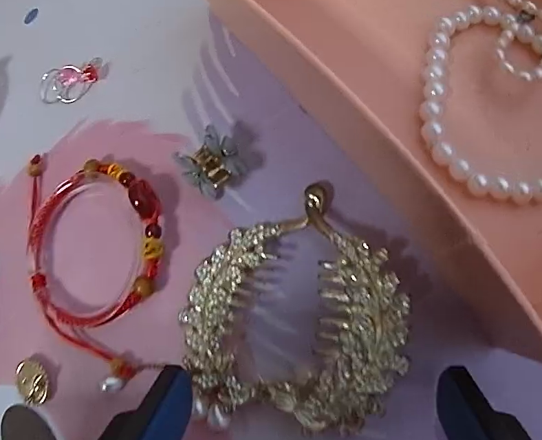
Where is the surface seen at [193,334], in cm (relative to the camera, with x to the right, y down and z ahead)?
(-2.6, 3.8, 13.6)

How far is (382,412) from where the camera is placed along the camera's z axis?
12.0cm

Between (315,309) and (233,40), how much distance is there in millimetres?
108

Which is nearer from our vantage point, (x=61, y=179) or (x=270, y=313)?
(x=270, y=313)

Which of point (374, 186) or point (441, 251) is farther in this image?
point (374, 186)

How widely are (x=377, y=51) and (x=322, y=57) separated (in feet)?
0.065

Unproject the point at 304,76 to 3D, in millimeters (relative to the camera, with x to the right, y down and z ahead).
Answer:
(9, -40, 111)

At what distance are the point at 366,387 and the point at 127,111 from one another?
0.444 ft

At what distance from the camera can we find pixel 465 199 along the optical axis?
0.407 ft

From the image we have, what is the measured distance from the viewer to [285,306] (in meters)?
0.133

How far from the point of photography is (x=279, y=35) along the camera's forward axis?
0.100 m

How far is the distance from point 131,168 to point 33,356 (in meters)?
0.089

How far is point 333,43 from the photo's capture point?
144 mm

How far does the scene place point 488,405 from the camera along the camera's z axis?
8.1 centimetres

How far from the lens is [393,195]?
0.387 feet

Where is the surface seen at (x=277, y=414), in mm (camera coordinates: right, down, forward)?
(1, 63, 126)

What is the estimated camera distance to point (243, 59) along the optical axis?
15.4 centimetres

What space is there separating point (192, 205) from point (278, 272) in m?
0.039

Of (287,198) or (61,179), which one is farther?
(61,179)

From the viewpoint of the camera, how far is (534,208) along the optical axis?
11.9 cm

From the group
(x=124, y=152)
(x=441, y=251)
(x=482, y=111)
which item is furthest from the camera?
(x=124, y=152)

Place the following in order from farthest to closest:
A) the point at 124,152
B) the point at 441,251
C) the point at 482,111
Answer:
1. the point at 124,152
2. the point at 482,111
3. the point at 441,251

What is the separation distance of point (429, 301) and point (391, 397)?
0.033 metres
